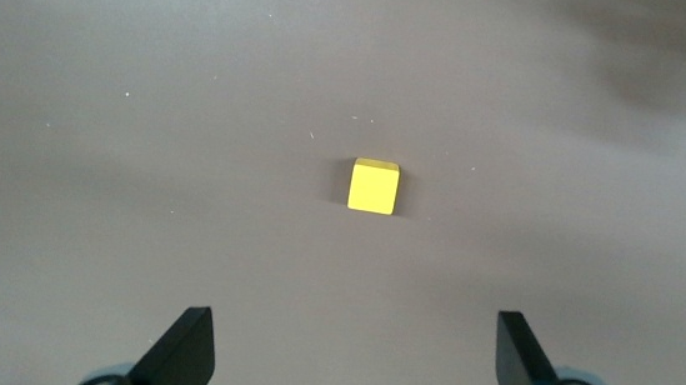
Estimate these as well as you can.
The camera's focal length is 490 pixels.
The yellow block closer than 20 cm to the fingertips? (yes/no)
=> no
